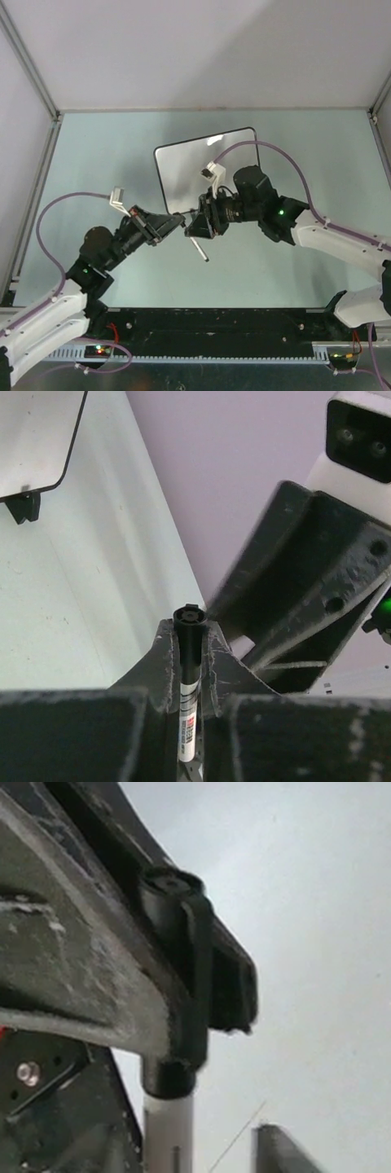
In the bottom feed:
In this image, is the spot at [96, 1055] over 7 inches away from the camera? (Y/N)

Y

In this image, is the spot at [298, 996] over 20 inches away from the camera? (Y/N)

N

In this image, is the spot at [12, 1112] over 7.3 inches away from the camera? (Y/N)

Y

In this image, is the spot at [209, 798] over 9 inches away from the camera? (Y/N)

Y

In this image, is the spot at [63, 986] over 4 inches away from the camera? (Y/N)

Y

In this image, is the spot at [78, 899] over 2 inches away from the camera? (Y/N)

Y

